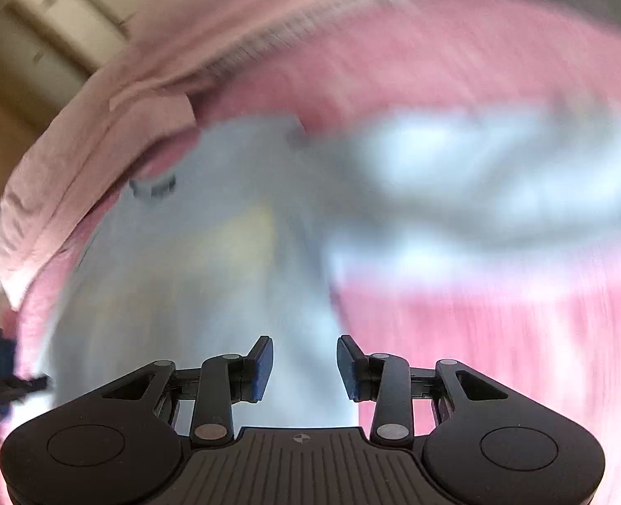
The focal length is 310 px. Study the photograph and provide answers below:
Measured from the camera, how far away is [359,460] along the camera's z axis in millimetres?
47

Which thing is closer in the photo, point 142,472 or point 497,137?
point 142,472

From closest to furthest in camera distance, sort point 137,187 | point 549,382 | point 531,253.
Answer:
point 549,382 → point 531,253 → point 137,187

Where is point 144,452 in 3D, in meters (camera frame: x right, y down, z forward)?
(-0.031, 0.037, 0.043)

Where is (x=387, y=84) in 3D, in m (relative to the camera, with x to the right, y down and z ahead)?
(0.095, -0.208, 0.336)

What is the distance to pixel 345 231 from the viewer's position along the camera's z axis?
0.883ft

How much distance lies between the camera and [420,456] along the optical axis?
0.049 m

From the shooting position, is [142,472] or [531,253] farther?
[531,253]

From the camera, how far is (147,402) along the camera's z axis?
0.061m

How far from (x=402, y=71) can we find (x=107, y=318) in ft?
1.684

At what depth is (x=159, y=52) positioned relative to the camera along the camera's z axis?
37.4 cm

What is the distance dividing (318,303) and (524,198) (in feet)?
0.647

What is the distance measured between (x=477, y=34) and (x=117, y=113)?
22.44 inches

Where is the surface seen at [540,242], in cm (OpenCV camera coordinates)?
(17.8, -1.0, 19.3)

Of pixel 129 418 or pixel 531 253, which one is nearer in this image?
pixel 129 418

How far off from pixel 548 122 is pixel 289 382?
0.347 meters

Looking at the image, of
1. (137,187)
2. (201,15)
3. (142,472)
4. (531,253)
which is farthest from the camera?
(137,187)

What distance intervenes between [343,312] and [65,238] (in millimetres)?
643

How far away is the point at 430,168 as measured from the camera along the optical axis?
0.867ft

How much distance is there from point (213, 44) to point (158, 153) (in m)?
0.201

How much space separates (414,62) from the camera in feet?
1.101

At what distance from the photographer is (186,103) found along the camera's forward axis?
16.05 inches

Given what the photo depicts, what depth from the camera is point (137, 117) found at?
401 millimetres
